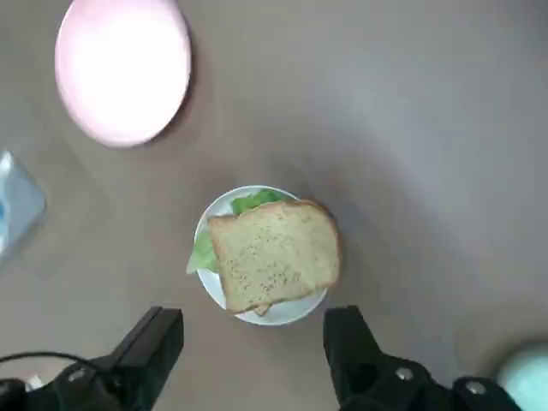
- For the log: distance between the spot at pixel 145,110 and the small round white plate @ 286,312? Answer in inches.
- 12.8 inches.
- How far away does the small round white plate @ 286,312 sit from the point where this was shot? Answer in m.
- 0.431 metres.
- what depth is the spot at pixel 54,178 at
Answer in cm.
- 51.4 centimetres.
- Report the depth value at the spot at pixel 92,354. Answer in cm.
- 56.2 centimetres.
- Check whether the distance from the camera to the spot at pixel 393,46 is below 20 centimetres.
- No.
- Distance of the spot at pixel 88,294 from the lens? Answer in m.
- 0.537 metres.
